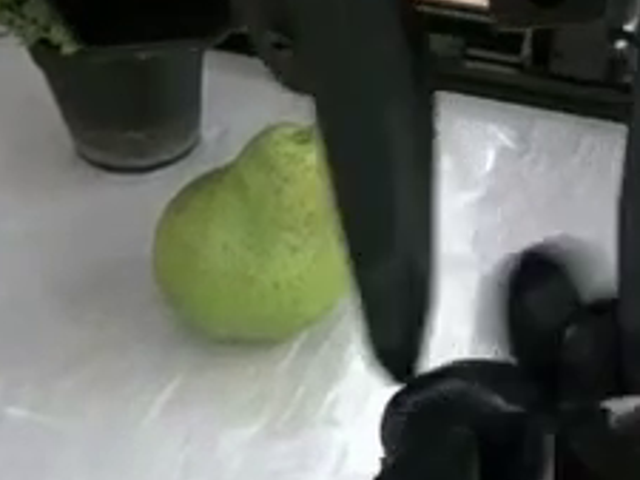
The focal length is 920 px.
Which object lies further away from the lens, the spot at x=351, y=157 or the spot at x=44, y=137? -> The spot at x=44, y=137.
Estimate the distance from the camera to the spot at x=462, y=245. Give it in cm. -> 45.1 centimeters.
What's the camera's distance to the spot at x=482, y=168? Give it in cm. -> 49.7 centimeters.
How far off is the spot at x=362, y=370 from whoever took this picture? Give it in cm. -> 39.3 centimeters.
Quick one: depth of the spot at x=152, y=319? Give it in cm. -> 42.0 centimeters.
What's the depth of the spot at x=38, y=450 in this frame? Give it in cm. -> 36.8 centimeters.
dist the spot at x=362, y=370 to the spot at x=482, y=168? Give it in cm. -> 15.6 centimeters.
dist the spot at x=38, y=450 to the spot at x=462, y=245? Give it in cm. -> 21.1 centimeters.
